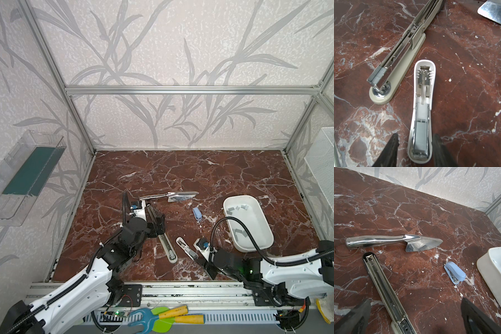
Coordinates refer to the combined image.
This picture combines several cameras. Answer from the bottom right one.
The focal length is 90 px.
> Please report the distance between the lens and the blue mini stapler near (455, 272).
26.2 centimeters
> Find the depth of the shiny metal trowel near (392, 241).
24.5 centimeters
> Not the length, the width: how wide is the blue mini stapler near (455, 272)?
4.0 centimeters
